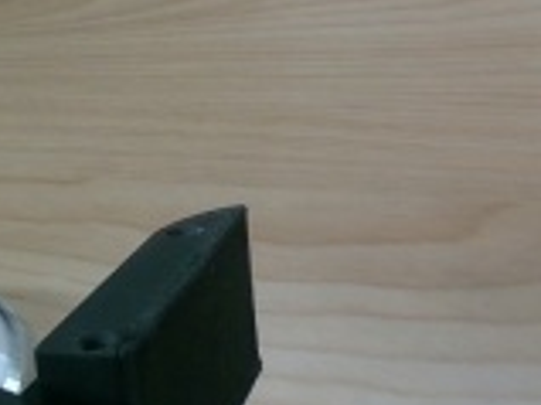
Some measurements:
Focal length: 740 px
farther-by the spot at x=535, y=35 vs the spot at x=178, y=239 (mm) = 135
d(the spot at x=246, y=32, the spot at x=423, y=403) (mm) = 159
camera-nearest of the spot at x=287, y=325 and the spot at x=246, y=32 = spot at x=287, y=325
